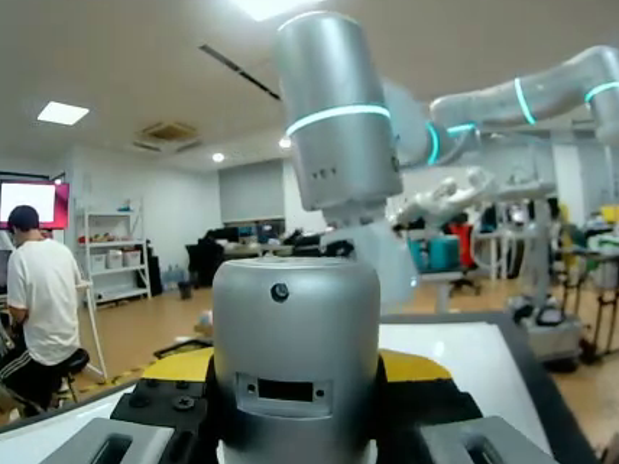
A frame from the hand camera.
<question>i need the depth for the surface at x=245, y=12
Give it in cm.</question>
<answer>180</answer>
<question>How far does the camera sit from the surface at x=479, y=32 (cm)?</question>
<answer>199</answer>
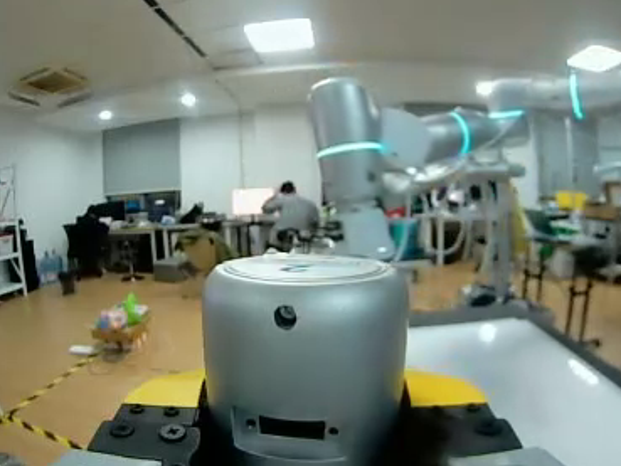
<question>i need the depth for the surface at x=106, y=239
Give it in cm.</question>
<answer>492</answer>
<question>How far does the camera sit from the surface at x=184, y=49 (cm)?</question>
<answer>307</answer>
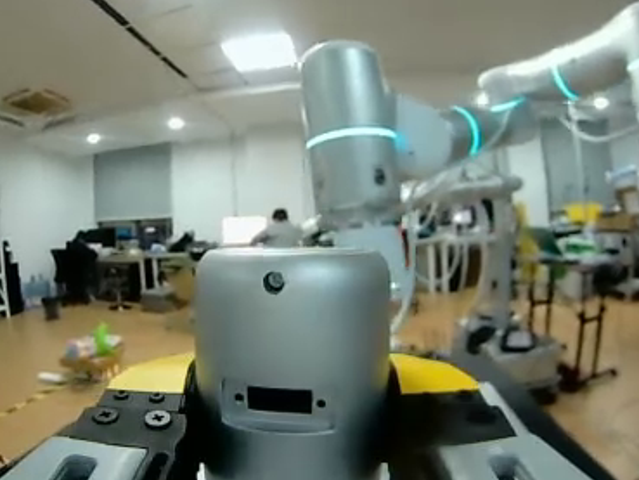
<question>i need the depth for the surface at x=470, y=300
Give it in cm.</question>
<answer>392</answer>
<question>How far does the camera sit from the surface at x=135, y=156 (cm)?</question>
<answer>509</answer>
